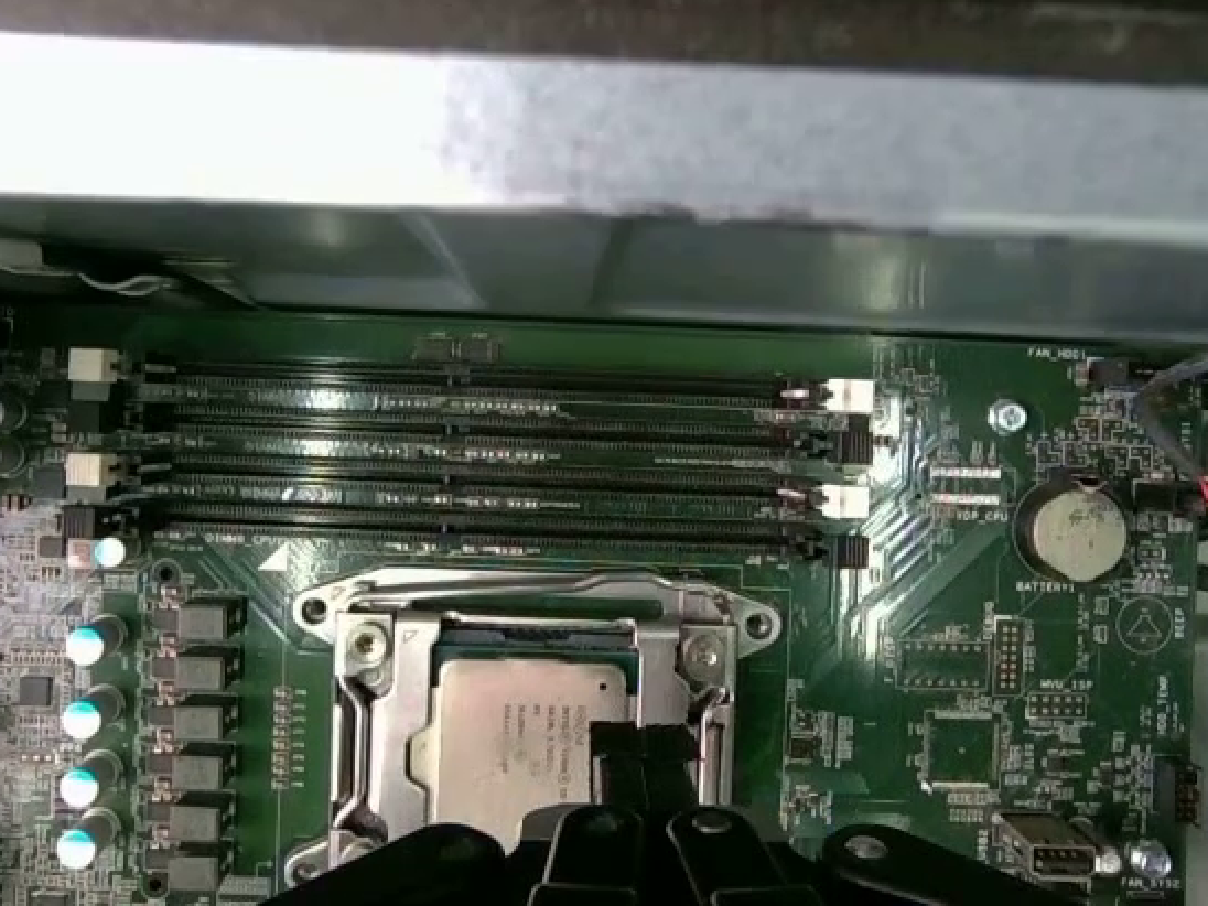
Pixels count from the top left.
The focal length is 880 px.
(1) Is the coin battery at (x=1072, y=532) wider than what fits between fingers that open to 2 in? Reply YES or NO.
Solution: NO
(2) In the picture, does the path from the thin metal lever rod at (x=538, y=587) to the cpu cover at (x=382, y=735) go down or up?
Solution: Down
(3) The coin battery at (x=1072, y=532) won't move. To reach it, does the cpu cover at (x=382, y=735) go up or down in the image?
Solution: Up
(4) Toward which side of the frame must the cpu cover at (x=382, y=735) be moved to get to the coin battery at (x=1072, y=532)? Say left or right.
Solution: Right
